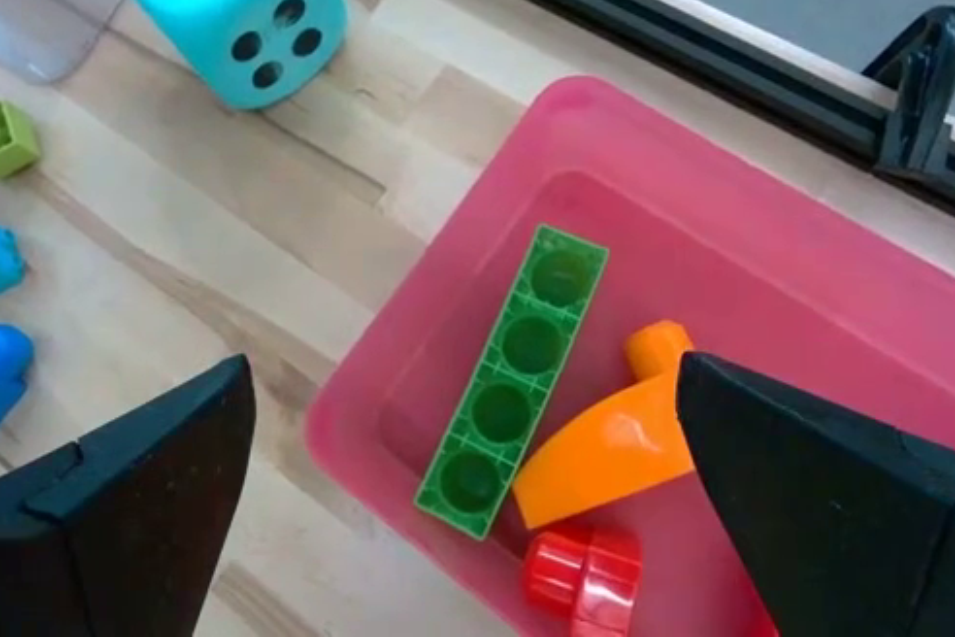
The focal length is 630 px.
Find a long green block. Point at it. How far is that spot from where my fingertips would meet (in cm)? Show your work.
Where the fingertips would meet: pixel (483, 392), depth ≈ 10.9 cm
Long green block: pixel (513, 383), depth ≈ 25.6 cm
Ahead = object depth - fingertip depth = 25.6 - 10.9 = 14.7 cm
Right of the fingertips ≈ 2.6 cm
Down from the fingertips ≈ 2.1 cm
Distance = √(ahead² + right² + down²) = √(14.7² + 2.6² + 2.1²) = 15.1 cm
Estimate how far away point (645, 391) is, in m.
0.251
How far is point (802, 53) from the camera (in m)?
0.304
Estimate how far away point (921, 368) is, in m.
0.268
